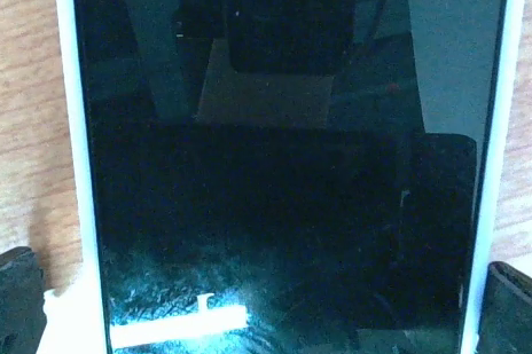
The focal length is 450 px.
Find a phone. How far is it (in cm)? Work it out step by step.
Location: (291, 21)
Opposite edges: (70, 123), (506, 123)
Size in pixels = 506 - 70 = 436 px
Physical size ≈ 7.7 cm
Distance from the camera = focal length × physical size / size in pixels = 450 × 7.7 / 436 = 7.9 cm
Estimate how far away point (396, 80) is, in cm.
7.7
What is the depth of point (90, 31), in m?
0.075
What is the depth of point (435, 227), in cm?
8.3
